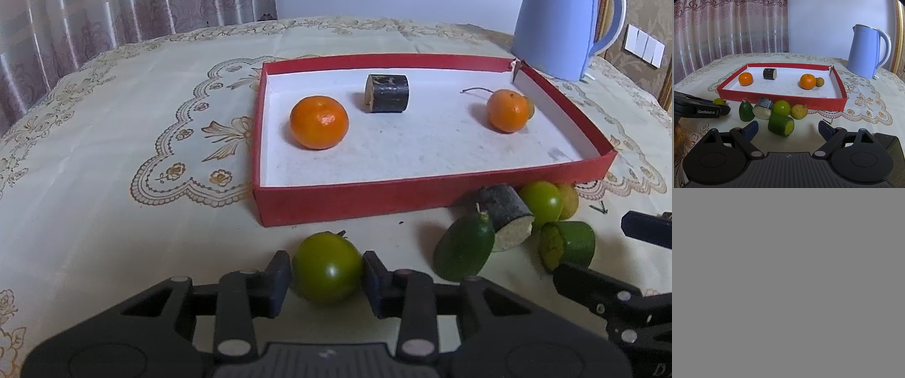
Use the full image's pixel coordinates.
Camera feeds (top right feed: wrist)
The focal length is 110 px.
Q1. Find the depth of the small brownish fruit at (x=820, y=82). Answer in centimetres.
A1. Maybe 28cm.

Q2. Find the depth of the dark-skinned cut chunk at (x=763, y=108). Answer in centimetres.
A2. Maybe 18cm.

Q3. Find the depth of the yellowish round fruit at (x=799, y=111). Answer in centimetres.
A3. Maybe 19cm.

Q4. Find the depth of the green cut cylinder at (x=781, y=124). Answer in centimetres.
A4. Maybe 16cm.

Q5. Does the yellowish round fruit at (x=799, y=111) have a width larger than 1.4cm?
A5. Yes

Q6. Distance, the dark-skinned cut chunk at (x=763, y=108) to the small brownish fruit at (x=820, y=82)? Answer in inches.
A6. They're about 7in apart.

